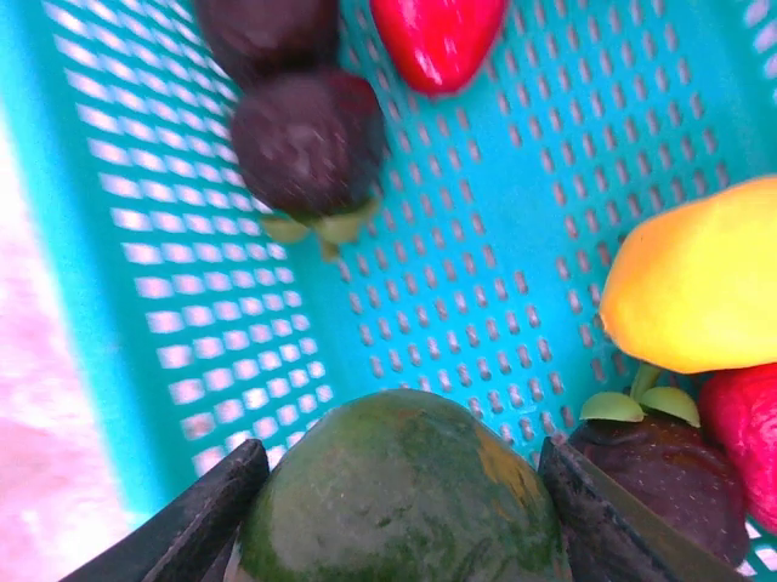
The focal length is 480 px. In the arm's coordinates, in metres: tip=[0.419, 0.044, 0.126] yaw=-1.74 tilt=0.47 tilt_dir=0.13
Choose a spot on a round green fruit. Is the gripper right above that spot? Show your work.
Round green fruit: pixel (407, 497)
Where the gripper would land: (403, 465)
Offset right in the image ≈ 0.003 m
Offset up in the image ≈ 0.004 m
Image right, in the arm's axes = (cos(yaw), sin(yaw)) = (cos(-1.74), sin(-1.74)) = (-0.168, -0.986)
Image up, in the arm's axes = (-sin(yaw), cos(yaw)) = (0.986, -0.168)
Move = offset right × image right + offset up × image up = 0.003 × (-0.168, -0.986) + 0.004 × (0.986, -0.168) = (0.003, -0.004) m
Goal = tip + move = (0.419, 0.044) + (0.003, -0.004) = (0.422, 0.040) m
Length of the move = √(0.003² + (-0.004)²) = 0.005 m
Lined up (within 0.02 m)? 0.005 < 0.02, so yes
